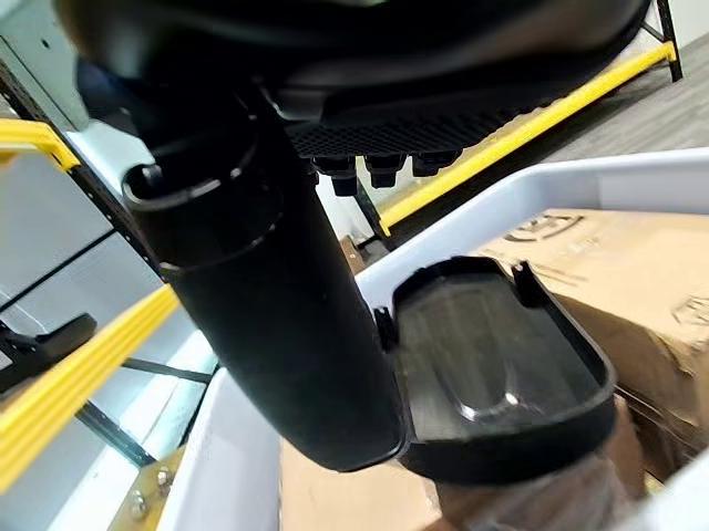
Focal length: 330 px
[request] For the point at (616, 189) and the point at (509, 431), which is farther from the camera?
[reply] the point at (616, 189)
[request] Out of the point at (607, 168) and the point at (233, 169), which one is the farther away?
[reply] the point at (607, 168)
[request] From the camera's point of view, how much farther is the point at (411, 133) than the point at (151, 30), in cm? A rough figure will do.
[reply] 2 cm
[request] Estimate how far from the lens the point at (106, 31) is. (Unit: cm) A rough figure will do.
[reply] 4 cm
